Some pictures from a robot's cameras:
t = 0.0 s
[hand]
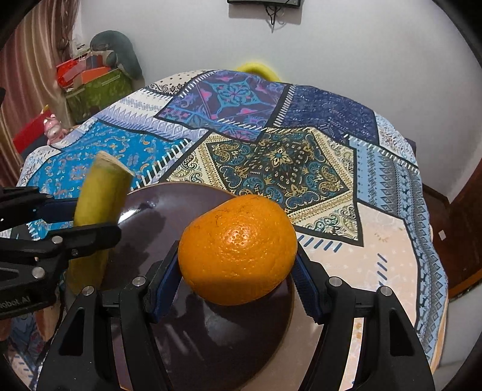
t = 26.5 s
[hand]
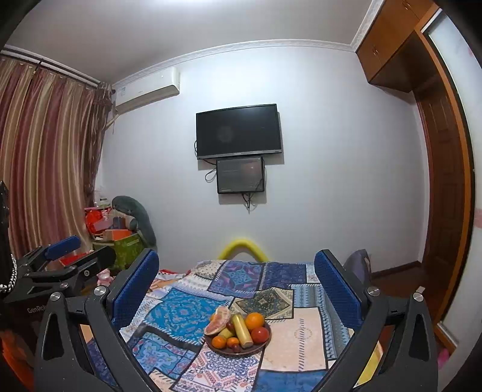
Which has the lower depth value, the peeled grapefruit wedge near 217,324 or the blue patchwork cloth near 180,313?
peeled grapefruit wedge

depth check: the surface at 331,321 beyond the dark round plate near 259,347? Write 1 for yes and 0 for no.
1

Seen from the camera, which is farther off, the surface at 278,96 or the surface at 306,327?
surface at 278,96

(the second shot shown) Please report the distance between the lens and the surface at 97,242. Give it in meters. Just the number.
1.396

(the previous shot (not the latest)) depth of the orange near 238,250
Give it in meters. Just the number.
0.080

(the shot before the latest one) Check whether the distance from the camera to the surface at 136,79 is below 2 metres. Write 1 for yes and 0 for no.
1

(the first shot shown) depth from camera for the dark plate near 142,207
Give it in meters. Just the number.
0.167

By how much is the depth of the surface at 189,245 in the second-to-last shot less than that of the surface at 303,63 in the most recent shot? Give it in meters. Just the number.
1.297

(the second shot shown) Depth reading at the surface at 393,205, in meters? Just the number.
1.336

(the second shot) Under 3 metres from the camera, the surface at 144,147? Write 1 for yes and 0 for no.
1

